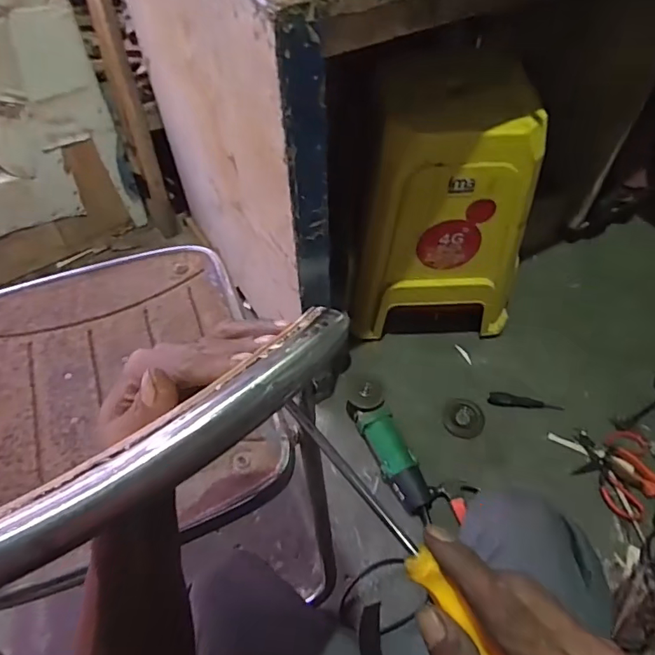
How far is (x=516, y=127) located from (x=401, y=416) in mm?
554

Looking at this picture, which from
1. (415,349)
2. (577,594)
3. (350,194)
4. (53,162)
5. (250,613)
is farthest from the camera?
(53,162)

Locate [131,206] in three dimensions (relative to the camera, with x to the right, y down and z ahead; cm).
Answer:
(-55.4, -34.2, 142.1)

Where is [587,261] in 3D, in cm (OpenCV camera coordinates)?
(63.2, -16.0, 122.5)

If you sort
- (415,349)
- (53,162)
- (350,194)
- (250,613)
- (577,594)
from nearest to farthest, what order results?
(577,594)
(250,613)
(350,194)
(415,349)
(53,162)

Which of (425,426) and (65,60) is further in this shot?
(65,60)

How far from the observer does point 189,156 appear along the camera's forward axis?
103.1cm

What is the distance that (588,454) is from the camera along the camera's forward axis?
966mm

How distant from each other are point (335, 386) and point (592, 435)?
515 mm

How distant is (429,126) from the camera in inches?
36.09

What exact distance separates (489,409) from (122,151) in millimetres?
1092

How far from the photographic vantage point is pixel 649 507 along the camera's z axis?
3.034ft

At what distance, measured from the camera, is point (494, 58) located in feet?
2.74

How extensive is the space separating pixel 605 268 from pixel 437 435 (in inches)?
24.18

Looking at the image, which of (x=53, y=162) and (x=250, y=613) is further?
(x=53, y=162)

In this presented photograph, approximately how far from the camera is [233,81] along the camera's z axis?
1.993 ft

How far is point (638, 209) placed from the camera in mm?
1334

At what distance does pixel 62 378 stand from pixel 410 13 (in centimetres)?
56.3

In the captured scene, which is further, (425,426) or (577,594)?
(425,426)

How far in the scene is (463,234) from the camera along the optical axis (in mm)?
911

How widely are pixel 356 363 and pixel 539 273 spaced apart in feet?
1.64

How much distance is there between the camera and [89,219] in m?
1.39

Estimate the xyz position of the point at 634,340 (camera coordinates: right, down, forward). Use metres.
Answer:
(0.680, 0.029, 1.114)
